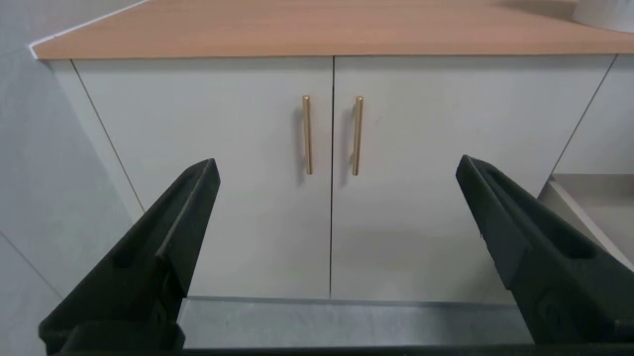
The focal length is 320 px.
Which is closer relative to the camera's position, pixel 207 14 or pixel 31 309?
pixel 31 309

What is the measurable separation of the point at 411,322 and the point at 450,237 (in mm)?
345

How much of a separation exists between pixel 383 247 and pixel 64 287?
0.556m

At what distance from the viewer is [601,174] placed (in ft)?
1.772

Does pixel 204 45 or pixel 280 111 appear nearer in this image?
pixel 204 45

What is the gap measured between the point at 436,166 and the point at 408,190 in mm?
64

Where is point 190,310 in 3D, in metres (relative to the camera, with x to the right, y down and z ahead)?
(-0.344, 0.355, 0.902)

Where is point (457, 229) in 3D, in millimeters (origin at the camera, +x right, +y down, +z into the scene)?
(279, 93, 635)

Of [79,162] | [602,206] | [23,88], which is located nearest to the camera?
[23,88]

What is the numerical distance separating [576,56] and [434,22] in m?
0.191

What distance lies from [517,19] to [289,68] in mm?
367

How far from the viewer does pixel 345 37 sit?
424 millimetres

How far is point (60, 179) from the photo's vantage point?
46.8 cm

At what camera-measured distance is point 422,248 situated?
676mm

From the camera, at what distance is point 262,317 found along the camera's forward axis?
2.905ft

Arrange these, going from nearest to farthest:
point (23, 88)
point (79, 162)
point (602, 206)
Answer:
1. point (23, 88)
2. point (79, 162)
3. point (602, 206)

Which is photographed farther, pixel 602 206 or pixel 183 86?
pixel 602 206

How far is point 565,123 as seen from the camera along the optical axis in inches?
18.69

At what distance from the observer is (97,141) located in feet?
1.698

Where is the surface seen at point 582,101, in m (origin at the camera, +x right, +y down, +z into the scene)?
(0.377, -0.114, 0.452)

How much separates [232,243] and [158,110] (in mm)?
313

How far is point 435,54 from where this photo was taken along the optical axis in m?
0.412

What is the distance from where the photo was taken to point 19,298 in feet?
1.385
